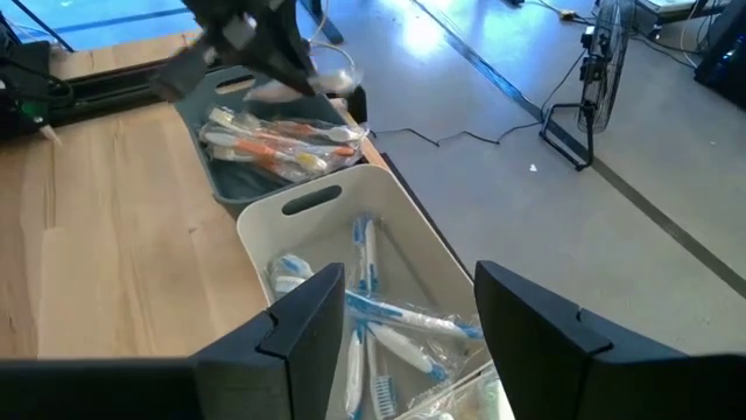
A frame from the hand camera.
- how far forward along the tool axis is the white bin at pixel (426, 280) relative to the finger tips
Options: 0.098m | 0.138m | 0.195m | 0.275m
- 0.195m
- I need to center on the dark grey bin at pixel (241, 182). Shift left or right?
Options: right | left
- left
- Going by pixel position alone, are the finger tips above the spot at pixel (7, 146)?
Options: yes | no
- no
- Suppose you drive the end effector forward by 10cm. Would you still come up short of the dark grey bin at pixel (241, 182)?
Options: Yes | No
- Yes
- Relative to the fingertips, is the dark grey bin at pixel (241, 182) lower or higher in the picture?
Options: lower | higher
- higher
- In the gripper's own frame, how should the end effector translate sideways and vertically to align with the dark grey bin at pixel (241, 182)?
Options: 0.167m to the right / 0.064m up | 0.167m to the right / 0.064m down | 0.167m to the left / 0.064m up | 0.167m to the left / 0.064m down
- 0.167m to the left / 0.064m down
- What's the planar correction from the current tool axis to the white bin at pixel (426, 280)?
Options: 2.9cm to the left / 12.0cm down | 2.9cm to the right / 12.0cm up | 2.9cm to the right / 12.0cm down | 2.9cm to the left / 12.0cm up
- 2.9cm to the right / 12.0cm down
